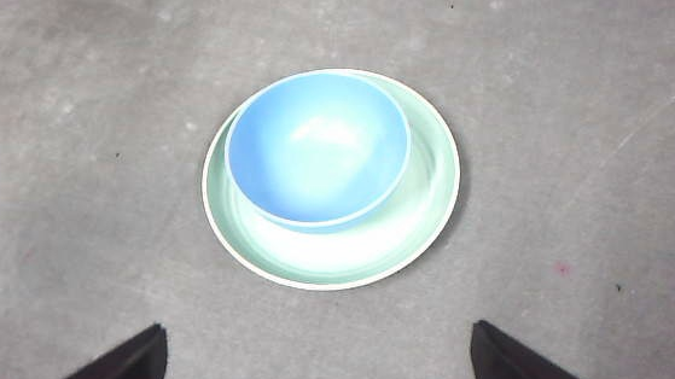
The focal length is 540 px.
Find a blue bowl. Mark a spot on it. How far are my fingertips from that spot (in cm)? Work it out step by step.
Where the fingertips would meet: pixel (323, 340), depth ≈ 12.3 cm
Blue bowl: pixel (318, 144), depth ≈ 46.6 cm
Ahead = object depth - fingertip depth = 46.6 - 12.3 = 34.3 cm
Right of the fingertips ≈ -0.2 cm
Down from the fingertips ≈ -8.6 cm
Distance = √(ahead² + right² + down²) = √(34.3² + (-0.2)² + (-8.6)²) = 35.4 cm
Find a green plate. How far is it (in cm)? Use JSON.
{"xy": [353, 256], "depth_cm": 41.0}
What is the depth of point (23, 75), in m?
0.54
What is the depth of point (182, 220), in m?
0.45
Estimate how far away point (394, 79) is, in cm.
49.3
